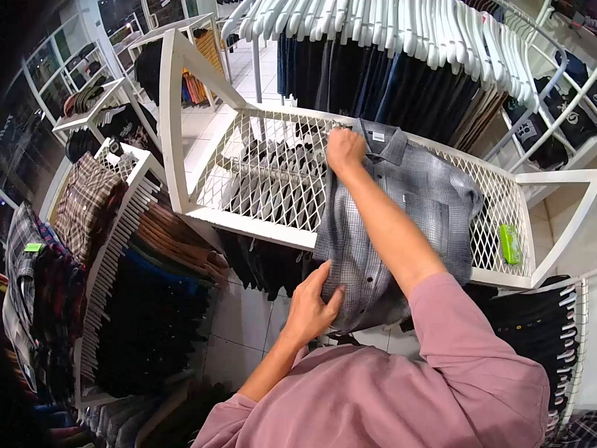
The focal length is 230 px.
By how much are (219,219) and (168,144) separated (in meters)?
0.197

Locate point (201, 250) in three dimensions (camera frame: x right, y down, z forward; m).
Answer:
(-0.430, 0.115, 0.939)

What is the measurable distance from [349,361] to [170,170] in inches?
20.14

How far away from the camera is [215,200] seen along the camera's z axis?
504 mm

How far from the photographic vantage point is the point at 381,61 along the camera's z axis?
1.002 m

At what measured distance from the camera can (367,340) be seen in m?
1.351

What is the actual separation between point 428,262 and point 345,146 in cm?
27.3

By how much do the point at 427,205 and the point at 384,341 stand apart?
1.214 meters

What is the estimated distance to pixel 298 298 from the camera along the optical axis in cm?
37.1

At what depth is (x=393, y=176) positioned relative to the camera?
0.491 meters

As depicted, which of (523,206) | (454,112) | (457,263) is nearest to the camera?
(457,263)

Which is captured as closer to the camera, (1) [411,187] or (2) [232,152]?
(1) [411,187]

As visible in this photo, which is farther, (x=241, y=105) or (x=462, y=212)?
(x=241, y=105)

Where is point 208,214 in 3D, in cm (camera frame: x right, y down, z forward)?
(-20.4, -2.1, 48.9)

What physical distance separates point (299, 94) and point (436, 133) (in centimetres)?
97.2

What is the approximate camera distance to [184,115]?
219.5 cm

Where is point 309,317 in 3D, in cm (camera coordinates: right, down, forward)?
(1.4, 15.0, 34.9)

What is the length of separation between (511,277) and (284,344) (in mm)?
575

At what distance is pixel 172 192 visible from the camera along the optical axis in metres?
0.461

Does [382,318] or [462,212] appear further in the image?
[382,318]

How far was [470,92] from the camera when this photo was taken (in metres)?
0.924

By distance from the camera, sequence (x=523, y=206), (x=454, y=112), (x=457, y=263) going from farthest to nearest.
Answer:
(x=454, y=112) > (x=523, y=206) > (x=457, y=263)

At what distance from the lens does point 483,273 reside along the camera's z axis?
0.399 m
